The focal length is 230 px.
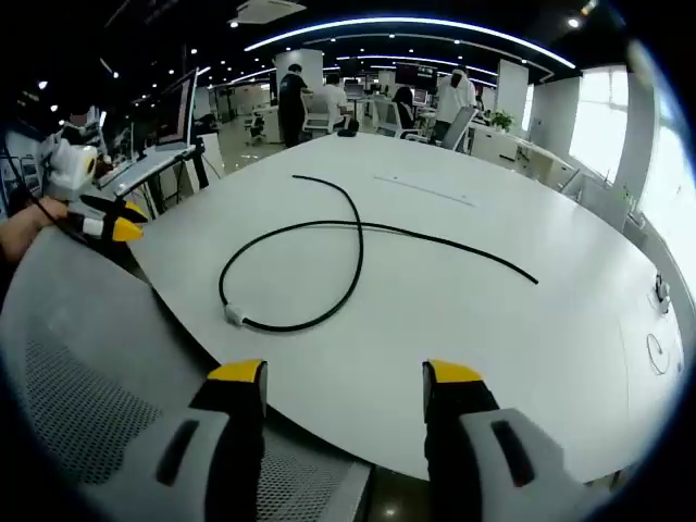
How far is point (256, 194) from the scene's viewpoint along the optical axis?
0.425 m

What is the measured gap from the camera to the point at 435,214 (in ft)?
1.256

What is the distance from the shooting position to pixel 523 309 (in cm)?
25.1

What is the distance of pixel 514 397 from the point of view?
0.174 metres

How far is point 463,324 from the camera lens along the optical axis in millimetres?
242

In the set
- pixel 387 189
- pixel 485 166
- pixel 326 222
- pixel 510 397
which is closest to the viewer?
pixel 510 397

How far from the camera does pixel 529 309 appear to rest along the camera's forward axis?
25.0 cm

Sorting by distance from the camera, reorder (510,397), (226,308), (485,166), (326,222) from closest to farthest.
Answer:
(510,397), (226,308), (326,222), (485,166)

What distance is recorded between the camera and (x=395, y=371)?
0.209 metres

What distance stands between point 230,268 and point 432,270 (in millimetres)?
282

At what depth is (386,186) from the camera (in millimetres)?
443

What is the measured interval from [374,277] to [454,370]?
8.03 inches

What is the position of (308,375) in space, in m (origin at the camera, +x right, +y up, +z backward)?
(-0.040, -0.112, -0.205)

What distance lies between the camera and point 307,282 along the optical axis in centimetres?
28.2

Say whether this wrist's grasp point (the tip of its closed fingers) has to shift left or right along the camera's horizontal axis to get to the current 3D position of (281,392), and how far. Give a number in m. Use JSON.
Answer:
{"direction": "left", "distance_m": 0.070}

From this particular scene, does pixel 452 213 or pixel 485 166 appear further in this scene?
pixel 485 166

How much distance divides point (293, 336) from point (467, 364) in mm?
193

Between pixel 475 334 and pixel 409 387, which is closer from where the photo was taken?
pixel 409 387

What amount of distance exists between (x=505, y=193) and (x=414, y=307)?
0.448 metres

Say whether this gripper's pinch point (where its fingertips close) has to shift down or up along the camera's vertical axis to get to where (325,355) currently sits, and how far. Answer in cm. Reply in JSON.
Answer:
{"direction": "down", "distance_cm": 3.2}

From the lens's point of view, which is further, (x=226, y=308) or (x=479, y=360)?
(x=226, y=308)

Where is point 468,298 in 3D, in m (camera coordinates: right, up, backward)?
(0.155, -0.046, -0.267)

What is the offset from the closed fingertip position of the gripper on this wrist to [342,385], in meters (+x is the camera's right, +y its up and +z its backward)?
(-0.010, -0.057, -0.074)

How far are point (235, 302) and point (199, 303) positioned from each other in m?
0.056

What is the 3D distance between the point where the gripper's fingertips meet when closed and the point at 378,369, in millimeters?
100

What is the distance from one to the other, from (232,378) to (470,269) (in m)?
0.318

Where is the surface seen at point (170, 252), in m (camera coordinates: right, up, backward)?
(-0.314, 0.018, -0.315)
